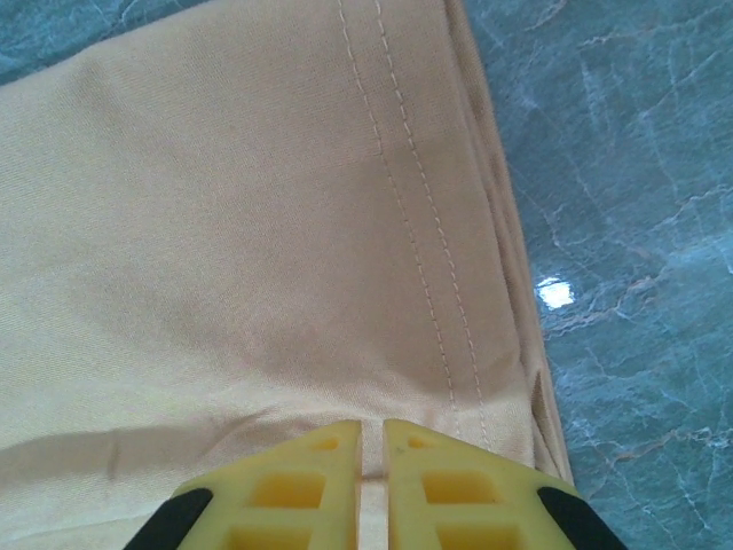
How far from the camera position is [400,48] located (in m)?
0.09

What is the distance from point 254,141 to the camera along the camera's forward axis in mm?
100

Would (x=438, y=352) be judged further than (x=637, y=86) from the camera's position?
Yes

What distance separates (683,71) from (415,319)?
7.7cm

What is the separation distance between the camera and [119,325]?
0.382ft

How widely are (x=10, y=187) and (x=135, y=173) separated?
0.105 ft

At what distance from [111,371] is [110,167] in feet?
0.18

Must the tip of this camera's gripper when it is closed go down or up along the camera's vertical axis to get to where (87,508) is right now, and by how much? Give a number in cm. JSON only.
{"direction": "down", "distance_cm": 3.7}

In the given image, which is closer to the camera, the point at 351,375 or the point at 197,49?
the point at 197,49

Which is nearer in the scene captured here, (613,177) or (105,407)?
(613,177)

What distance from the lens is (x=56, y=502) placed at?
0.14 m

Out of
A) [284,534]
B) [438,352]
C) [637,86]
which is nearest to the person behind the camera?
[284,534]

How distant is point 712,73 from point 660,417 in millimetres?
85

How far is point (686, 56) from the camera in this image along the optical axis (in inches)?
3.53

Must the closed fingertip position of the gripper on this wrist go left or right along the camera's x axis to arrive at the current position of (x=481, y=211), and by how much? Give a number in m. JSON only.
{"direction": "right", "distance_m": 0.025}

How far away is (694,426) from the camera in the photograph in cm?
12.0

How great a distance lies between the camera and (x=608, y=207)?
10.1cm

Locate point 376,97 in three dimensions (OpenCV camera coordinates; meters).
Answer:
(0.001, -0.037, 0.095)

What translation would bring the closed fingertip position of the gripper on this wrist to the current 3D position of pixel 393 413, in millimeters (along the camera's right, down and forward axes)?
(5, 2, 25)

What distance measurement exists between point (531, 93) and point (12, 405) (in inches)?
6.26

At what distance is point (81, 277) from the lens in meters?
0.11

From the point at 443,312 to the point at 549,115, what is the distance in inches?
1.98

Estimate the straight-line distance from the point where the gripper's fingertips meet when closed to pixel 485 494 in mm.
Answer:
29

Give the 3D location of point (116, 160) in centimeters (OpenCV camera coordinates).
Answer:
(-5.9, -2.6, 10.3)

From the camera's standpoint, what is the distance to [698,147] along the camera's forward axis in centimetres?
9.5

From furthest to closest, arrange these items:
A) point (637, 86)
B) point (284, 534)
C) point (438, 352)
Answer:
1. point (438, 352)
2. point (637, 86)
3. point (284, 534)

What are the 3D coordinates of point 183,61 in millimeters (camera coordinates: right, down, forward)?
(-40, -45, 95)
